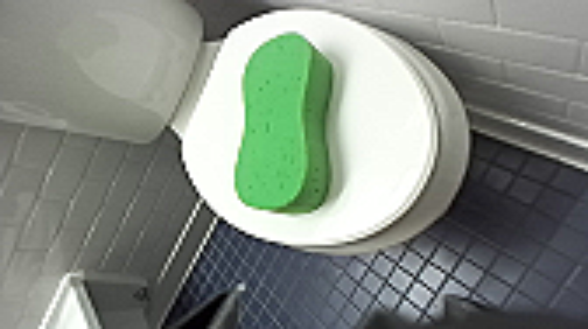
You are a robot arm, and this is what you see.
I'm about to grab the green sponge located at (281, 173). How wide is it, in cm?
10.3 centimeters
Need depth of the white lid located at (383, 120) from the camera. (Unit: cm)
36.8 centimeters
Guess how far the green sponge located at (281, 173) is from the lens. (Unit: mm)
366 millimeters
